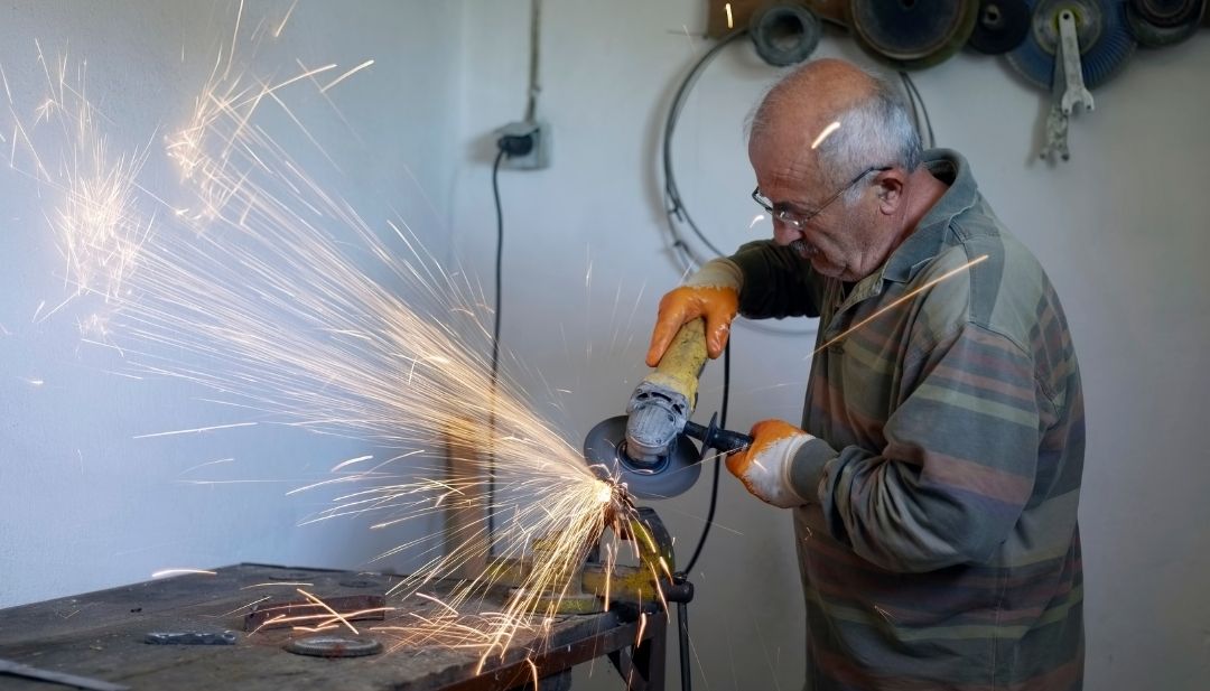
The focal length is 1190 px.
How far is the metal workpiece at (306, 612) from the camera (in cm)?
204.6
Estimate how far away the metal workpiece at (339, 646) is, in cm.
180.0
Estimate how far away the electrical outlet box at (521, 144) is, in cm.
379.7
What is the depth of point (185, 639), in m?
1.86
